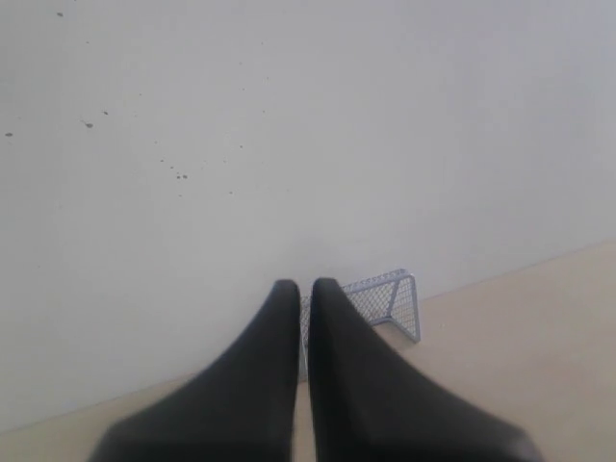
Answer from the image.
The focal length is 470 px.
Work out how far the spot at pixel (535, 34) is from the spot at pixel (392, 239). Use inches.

17 in

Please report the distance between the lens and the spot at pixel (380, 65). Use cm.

76 cm

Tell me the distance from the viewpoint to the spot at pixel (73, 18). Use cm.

60 cm

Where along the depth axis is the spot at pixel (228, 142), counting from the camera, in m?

0.70 m

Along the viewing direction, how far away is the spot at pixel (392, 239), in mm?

841 mm

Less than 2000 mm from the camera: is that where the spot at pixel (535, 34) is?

yes

